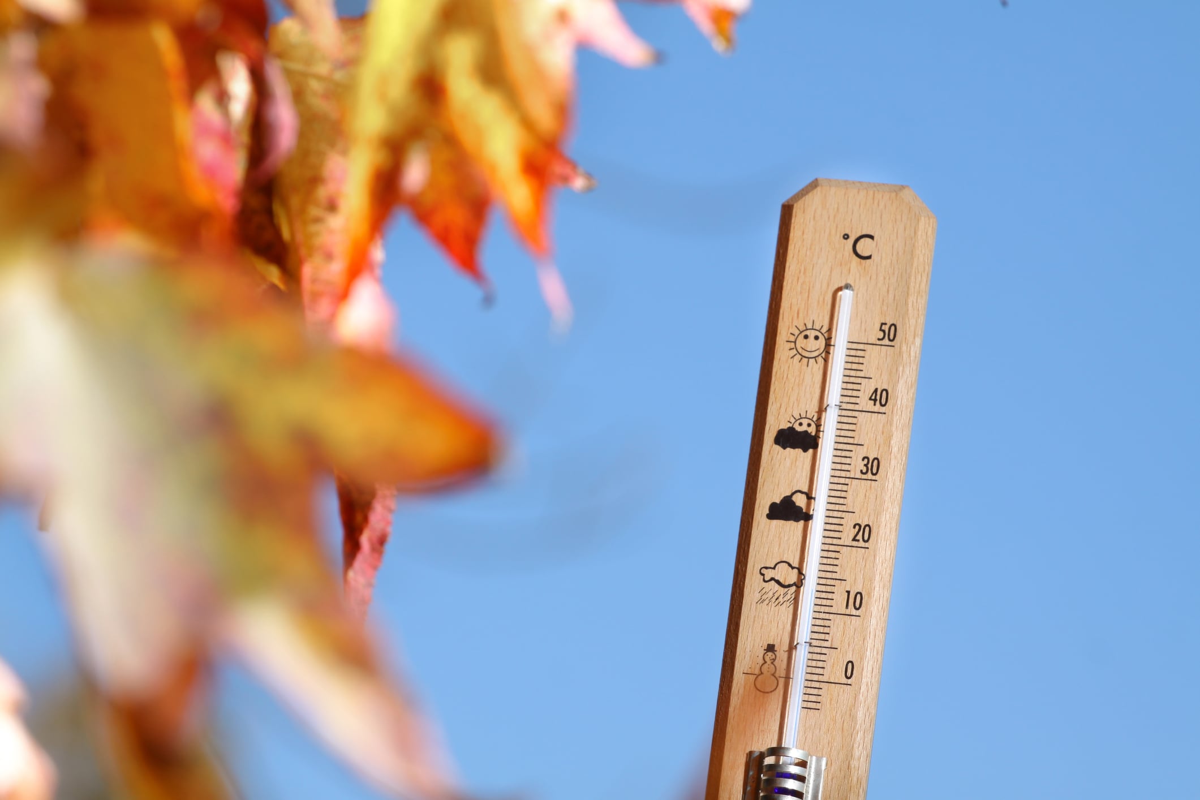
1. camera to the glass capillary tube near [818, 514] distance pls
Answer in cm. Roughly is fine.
Approx. 40 cm
